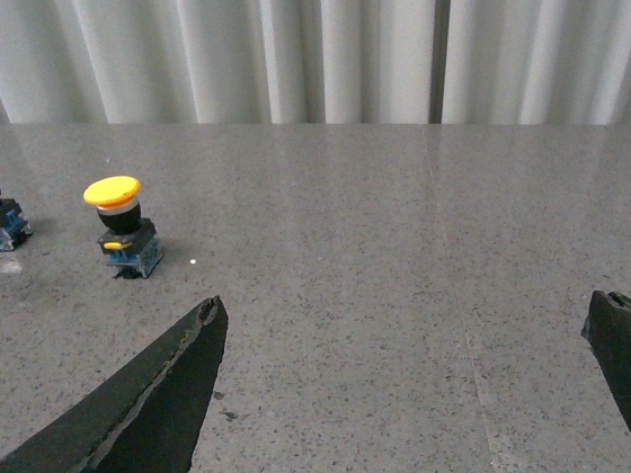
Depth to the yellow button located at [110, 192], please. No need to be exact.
33 cm
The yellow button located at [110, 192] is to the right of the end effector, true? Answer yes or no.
no
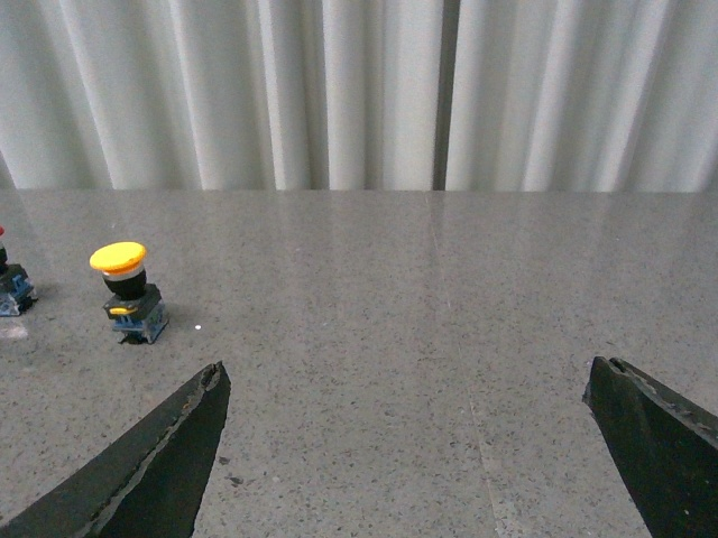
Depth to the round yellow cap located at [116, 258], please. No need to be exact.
33 cm
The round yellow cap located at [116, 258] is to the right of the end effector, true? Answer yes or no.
no
